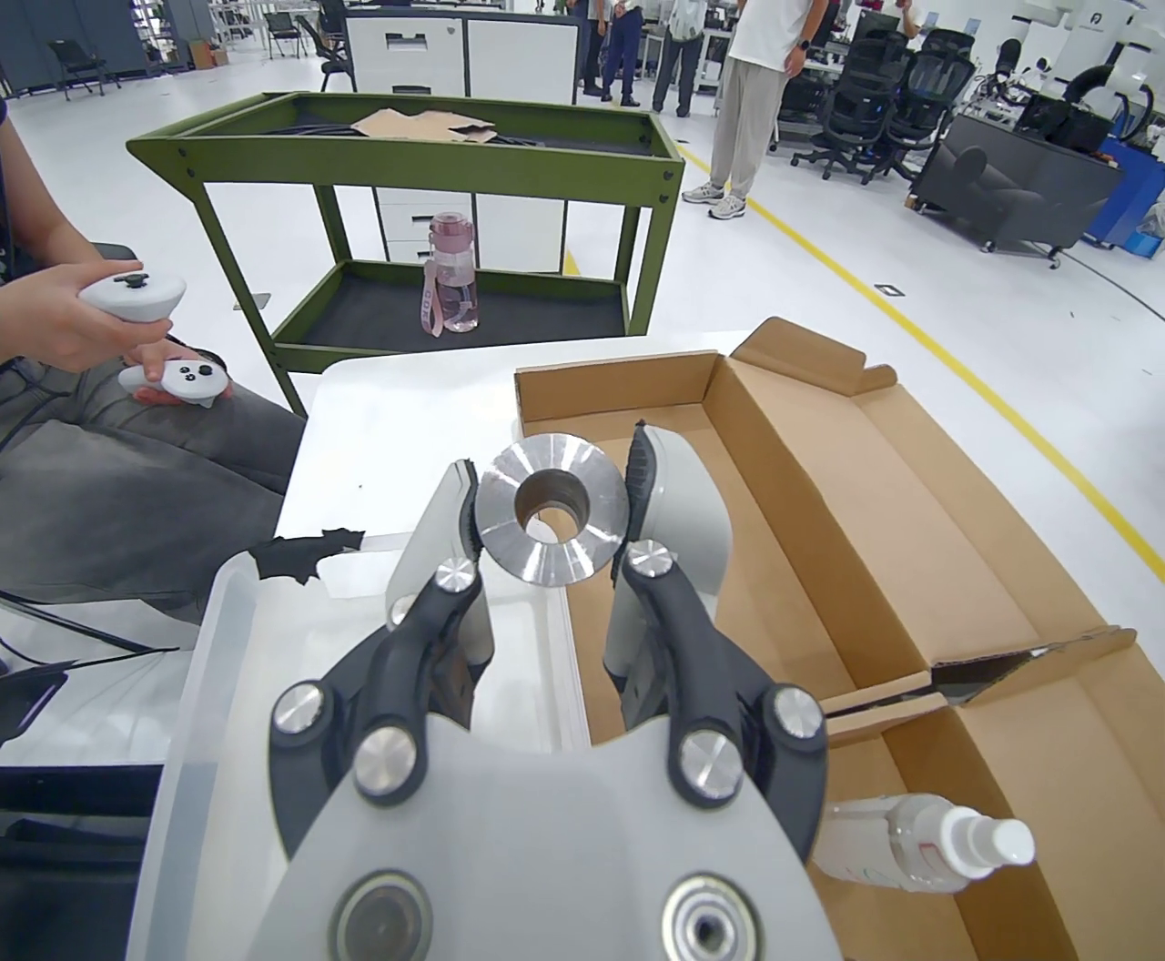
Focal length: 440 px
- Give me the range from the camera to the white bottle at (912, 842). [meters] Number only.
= 0.166
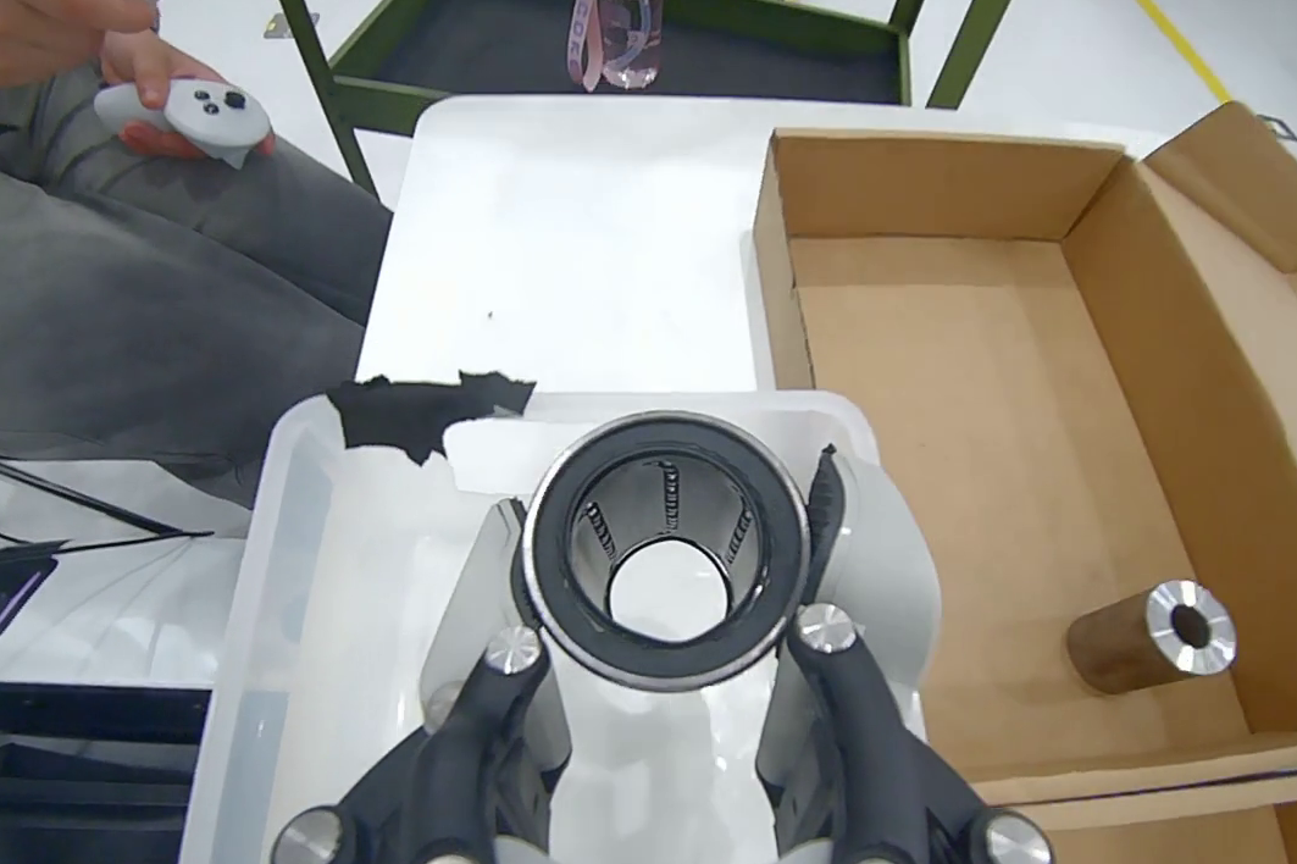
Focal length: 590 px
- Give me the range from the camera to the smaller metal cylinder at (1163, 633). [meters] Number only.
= 0.218
